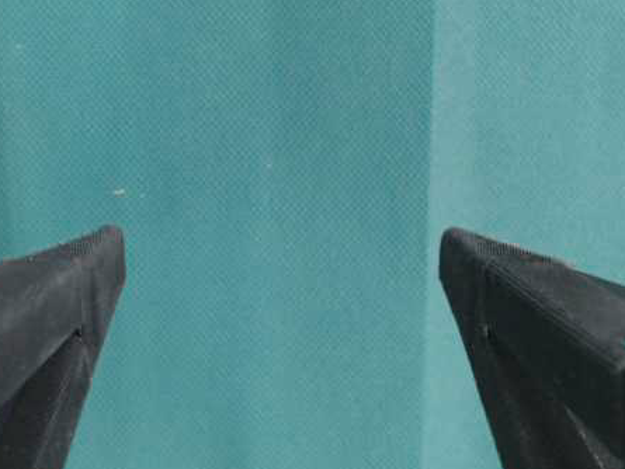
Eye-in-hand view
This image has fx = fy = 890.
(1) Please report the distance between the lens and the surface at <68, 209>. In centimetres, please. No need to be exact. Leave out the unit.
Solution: 23
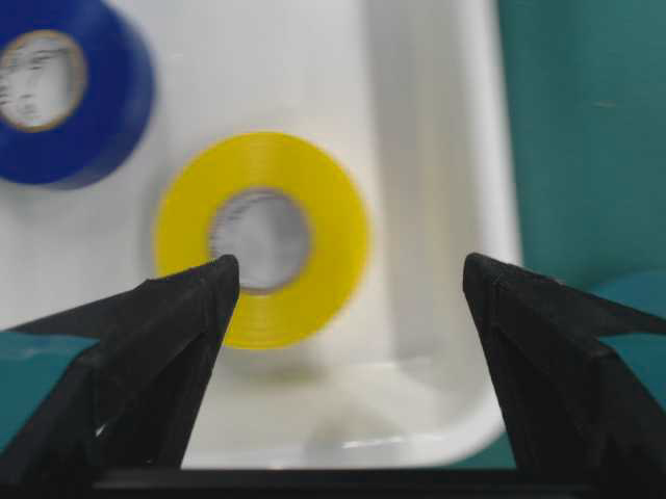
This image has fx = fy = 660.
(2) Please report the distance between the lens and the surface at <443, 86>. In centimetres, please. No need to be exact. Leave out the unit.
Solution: 22
